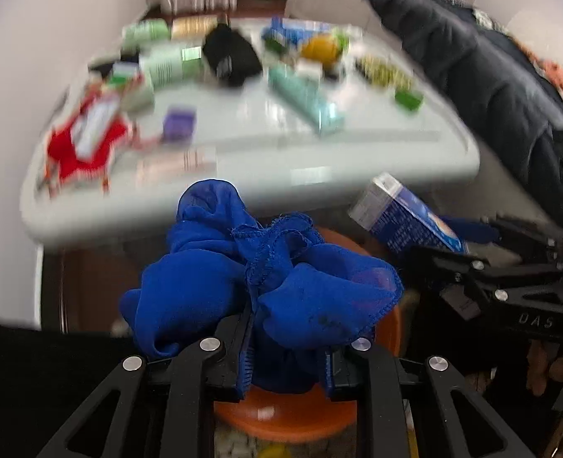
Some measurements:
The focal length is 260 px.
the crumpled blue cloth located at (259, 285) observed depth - 9.4 cm.
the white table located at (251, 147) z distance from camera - 24.7 cm.
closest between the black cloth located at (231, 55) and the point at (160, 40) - The black cloth located at (231, 55).
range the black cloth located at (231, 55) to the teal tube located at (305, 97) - 11.4 cm.
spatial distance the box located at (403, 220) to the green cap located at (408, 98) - 26.7 cm.
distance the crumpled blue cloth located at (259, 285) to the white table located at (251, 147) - 18.6 cm.
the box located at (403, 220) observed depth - 16.6 cm.
